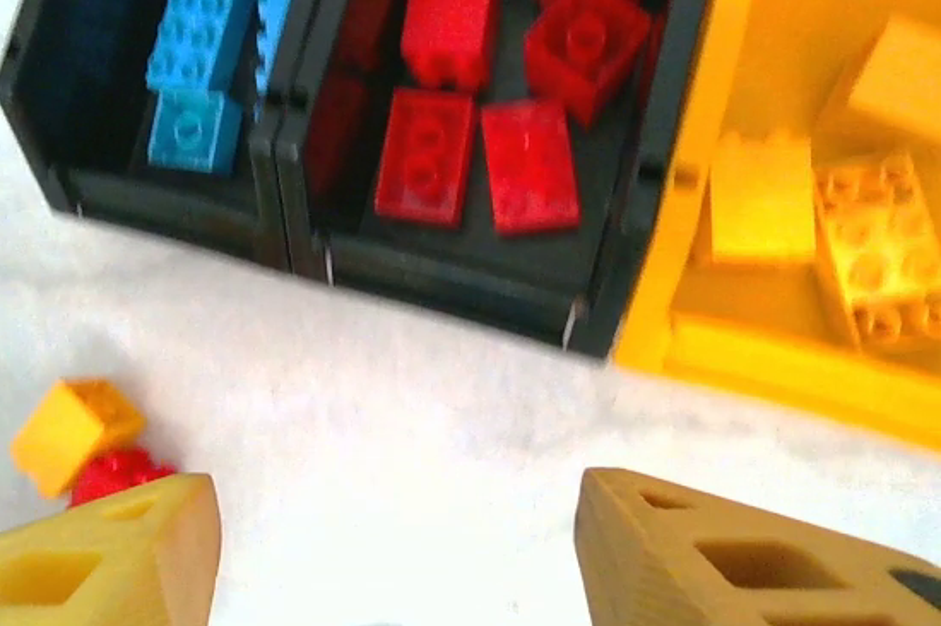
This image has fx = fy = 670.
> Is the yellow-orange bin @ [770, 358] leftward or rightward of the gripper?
right
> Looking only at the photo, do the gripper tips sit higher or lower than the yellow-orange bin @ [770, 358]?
lower
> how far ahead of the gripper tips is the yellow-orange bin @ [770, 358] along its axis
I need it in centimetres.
10 cm
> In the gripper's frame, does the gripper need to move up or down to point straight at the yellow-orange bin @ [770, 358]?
down
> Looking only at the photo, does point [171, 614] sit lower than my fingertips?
yes
